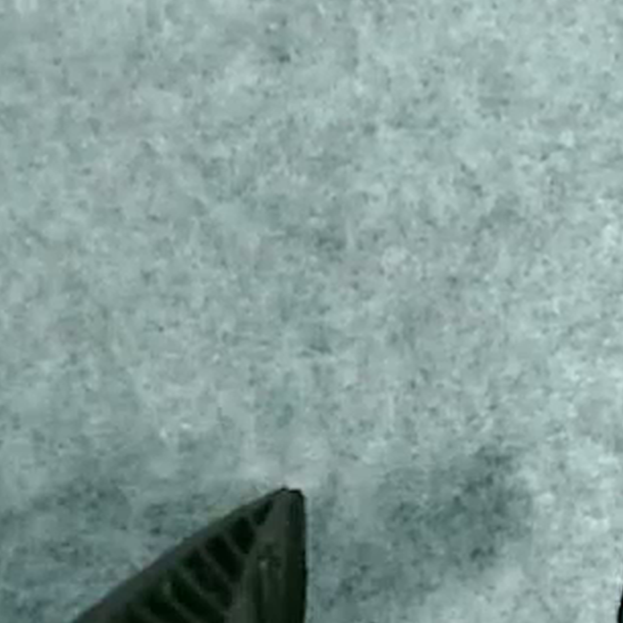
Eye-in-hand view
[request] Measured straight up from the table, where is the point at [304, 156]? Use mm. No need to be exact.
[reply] Its height is 0 mm.
